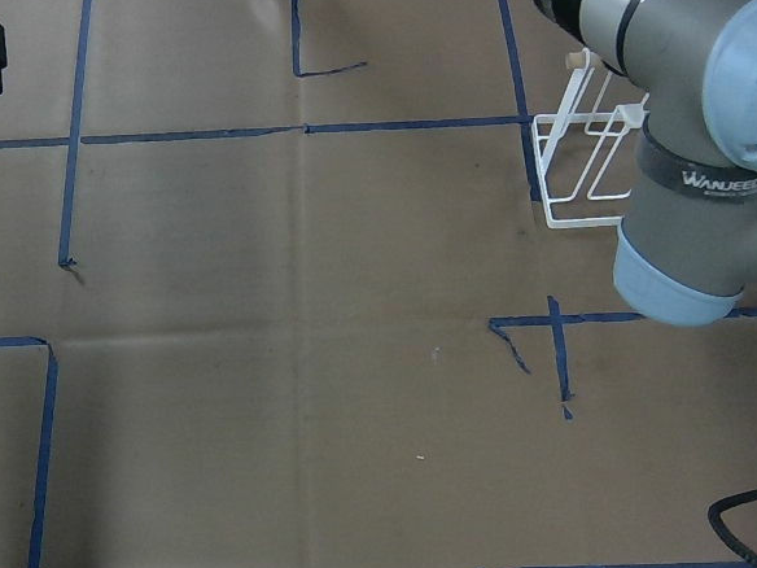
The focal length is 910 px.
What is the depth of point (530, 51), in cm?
100.6
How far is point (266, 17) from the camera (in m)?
1.05
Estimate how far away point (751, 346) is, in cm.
85.5
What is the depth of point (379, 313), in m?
0.89
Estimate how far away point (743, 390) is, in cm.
83.4
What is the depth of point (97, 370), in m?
0.88
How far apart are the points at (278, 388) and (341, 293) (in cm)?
11.8
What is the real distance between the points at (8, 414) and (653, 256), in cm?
60.0
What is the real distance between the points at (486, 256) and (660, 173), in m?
0.41
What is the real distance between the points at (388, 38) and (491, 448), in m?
0.49
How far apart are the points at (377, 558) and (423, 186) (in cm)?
38.9
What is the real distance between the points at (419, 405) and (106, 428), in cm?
29.5
